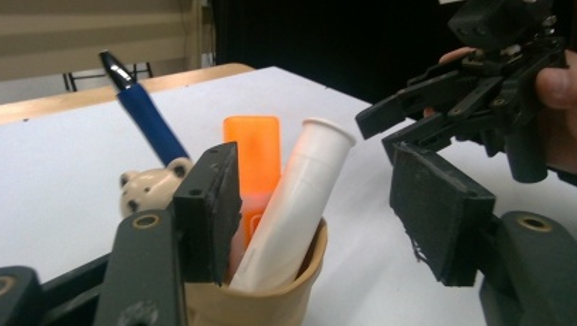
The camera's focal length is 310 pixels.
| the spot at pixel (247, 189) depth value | 143 mm |
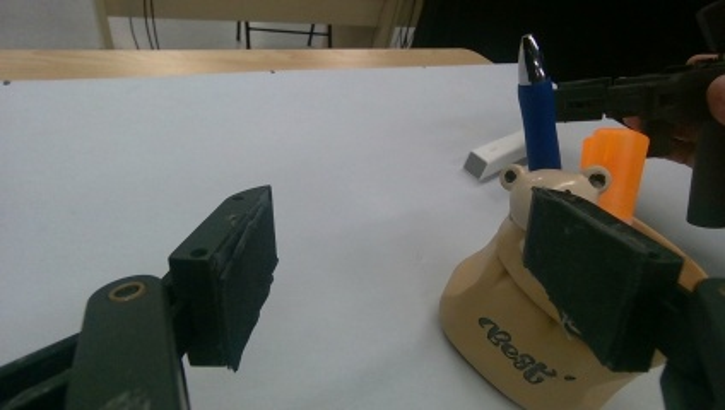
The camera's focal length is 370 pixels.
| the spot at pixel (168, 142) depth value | 255 mm |
